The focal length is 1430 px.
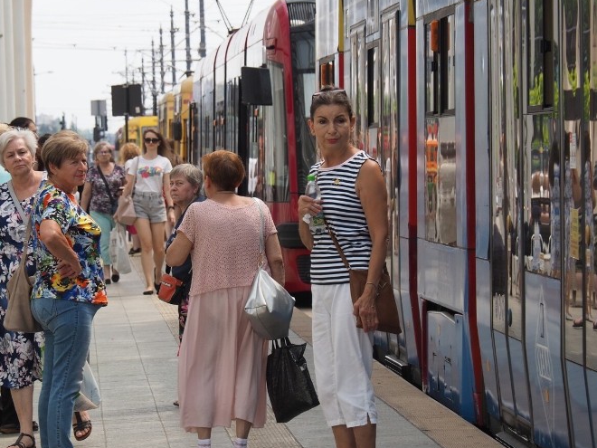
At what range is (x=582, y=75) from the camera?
5.42 metres

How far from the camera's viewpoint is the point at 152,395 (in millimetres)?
9080

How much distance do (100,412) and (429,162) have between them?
2434 mm

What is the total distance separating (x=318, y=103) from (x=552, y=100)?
0.96 m

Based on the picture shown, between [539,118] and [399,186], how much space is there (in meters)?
2.96

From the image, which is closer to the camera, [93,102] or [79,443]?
[79,443]

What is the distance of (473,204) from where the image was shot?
289 inches

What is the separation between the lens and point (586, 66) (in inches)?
212

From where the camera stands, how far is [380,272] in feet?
18.8

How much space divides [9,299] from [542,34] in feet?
8.77

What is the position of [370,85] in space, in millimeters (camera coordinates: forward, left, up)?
(9938, -498, 959)

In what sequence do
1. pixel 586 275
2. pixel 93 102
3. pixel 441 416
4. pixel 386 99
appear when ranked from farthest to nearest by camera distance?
pixel 93 102 > pixel 386 99 > pixel 441 416 > pixel 586 275

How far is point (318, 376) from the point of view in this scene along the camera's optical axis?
19.5 feet

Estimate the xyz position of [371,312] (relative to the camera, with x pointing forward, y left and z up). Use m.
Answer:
(5.71, -0.29, -0.35)

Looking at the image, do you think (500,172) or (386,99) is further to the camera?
(386,99)

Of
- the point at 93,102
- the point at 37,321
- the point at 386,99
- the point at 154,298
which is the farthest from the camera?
the point at 93,102

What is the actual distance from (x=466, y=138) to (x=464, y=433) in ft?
4.94

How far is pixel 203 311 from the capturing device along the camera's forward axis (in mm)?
6664

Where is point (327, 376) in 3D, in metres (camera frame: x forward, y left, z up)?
(5.90, -0.12, -0.63)

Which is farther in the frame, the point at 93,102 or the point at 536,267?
the point at 93,102

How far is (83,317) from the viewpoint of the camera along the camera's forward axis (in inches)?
253

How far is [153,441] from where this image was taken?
7.50 m

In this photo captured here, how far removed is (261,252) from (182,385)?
732mm
